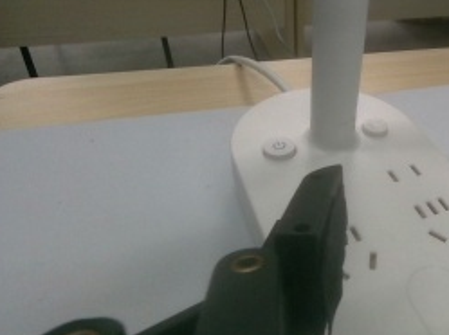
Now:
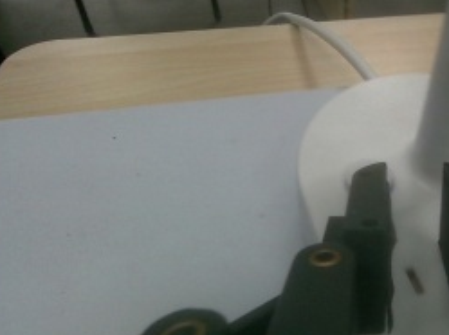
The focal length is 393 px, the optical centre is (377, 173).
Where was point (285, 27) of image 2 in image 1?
[230, 66]
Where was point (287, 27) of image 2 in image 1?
[232, 66]
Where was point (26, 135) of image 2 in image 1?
[19, 141]
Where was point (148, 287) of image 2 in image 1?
[122, 233]
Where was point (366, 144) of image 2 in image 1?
[280, 130]
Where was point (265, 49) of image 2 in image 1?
[213, 82]
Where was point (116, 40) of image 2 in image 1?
[86, 77]
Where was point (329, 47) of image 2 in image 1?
[265, 80]
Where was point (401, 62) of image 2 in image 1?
hidden
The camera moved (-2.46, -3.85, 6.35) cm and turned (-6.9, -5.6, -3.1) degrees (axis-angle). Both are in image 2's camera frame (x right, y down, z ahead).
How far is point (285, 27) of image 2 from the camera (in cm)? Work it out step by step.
Same point in image 1: (230, 66)
Lens distortion: small
Corrected for the turn = (230, 66) rotated by (6.9, 5.6, 3.1) degrees = (275, 10)
Shift in y = 10 - 27 = -17 px
Pixels from centre = 10 - 173 = -163 px
Depth = (focal length * move down - pixels from centre * move ahead) / shift = (393 * (-3.85) - (-163) * 6.35) / (-17) = (-1513.05 - (-1035.05)) / (-17) = -478 / (-17) = 28.1 cm
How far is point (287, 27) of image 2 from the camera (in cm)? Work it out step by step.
Same point in image 1: (232, 66)
Lens distortion: small
Corrected for the turn = (232, 66) rotated by (6.9, 5.6, 3.1) degrees = (276, 10)
Shift in y = 10 - 27 = -17 px
Pixels from centre = 10 - 173 = -163 px
Depth = (focal length * move down - pixels from centre * move ahead) / shift = (393 * (-3.85) - (-163) * 6.35) / (-17) = (-1513.05 - (-1035.05)) / (-17) = -478 / (-17) = 28.1 cm
